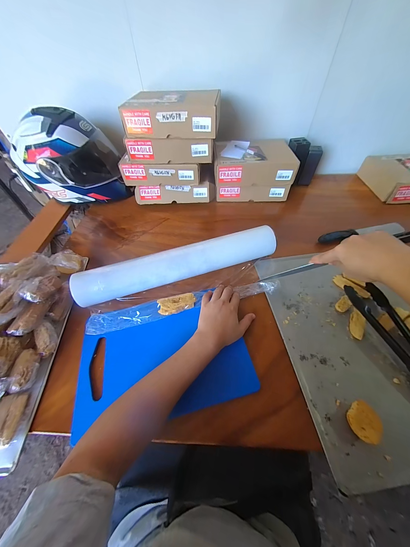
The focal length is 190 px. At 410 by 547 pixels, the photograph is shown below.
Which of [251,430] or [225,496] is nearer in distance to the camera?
[251,430]

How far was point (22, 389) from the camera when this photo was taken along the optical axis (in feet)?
1.133

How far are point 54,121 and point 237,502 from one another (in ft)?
3.388

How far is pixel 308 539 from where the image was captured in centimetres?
37.2

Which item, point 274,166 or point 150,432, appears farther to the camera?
point 274,166

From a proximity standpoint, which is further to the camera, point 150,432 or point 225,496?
point 225,496

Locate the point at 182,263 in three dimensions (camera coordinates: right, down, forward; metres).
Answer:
(-0.054, -0.023, 0.450)

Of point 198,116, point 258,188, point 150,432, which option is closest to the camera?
point 150,432

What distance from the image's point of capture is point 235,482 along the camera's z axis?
0.390m

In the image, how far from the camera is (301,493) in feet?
1.388

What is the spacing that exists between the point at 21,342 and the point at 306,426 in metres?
0.560

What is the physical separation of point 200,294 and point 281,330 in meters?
0.203

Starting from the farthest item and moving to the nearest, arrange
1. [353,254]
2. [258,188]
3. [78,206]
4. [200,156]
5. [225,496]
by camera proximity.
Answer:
[78,206] → [258,188] → [200,156] → [225,496] → [353,254]

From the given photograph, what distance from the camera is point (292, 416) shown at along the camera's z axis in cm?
32.8

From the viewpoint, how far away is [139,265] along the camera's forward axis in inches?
17.06

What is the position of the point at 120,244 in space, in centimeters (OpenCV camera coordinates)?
(-26.4, -9.0, 58.5)

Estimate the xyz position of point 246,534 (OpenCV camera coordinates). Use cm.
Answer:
(6.7, 42.2, 30.4)

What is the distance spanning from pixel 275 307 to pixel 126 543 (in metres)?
0.537

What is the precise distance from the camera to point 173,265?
44.5cm

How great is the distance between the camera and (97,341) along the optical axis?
409 mm

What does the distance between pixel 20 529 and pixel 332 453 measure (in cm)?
39.3

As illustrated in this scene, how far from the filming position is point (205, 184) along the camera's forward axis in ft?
2.198

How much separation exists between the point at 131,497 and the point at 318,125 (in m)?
1.309
